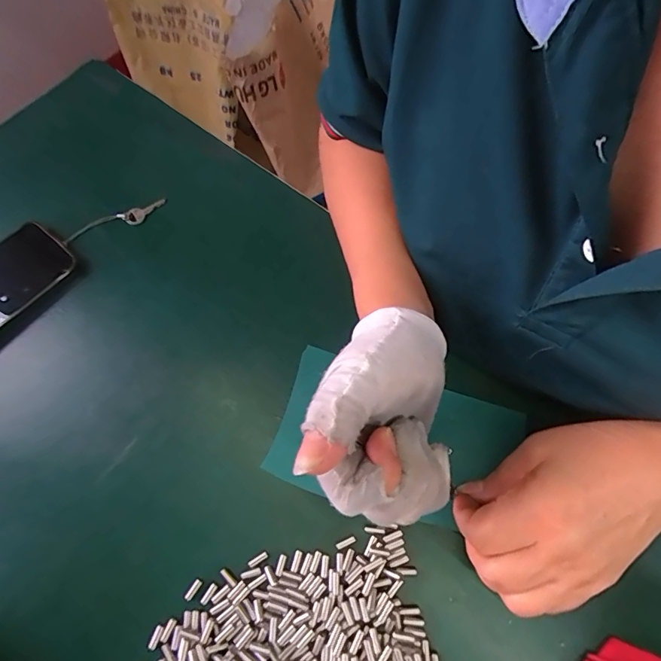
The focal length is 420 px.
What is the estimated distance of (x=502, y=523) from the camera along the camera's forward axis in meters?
0.232

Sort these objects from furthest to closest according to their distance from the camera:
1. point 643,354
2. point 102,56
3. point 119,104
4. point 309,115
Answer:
point 102,56
point 309,115
point 119,104
point 643,354

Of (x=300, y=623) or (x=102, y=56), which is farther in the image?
(x=102, y=56)

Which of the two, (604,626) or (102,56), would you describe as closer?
(604,626)

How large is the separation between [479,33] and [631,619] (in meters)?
0.347

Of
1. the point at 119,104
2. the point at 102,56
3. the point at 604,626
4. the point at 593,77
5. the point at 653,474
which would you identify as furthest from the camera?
the point at 102,56

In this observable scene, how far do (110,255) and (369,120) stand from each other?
25.4cm

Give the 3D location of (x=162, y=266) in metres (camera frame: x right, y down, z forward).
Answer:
(-0.153, -0.059, 0.384)

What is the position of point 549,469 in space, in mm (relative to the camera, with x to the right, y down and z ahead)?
(120, 76, 231)

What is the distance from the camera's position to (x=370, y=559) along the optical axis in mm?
276

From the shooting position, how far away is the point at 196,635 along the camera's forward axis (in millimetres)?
263

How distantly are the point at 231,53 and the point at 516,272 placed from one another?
2.855ft

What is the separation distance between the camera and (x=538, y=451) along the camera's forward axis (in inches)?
9.89

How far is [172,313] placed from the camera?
372 mm

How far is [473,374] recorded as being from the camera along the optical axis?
311 mm

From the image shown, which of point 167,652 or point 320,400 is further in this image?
point 167,652

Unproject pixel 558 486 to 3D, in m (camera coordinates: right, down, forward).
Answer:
(0.120, 0.082, 0.221)

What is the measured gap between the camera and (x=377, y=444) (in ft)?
0.672

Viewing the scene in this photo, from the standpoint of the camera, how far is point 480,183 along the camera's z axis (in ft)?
0.694

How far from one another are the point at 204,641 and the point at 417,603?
0.442ft

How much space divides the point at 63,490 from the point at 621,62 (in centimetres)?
40.0

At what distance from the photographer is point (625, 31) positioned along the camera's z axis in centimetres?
13.9

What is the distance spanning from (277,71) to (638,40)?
0.889 m
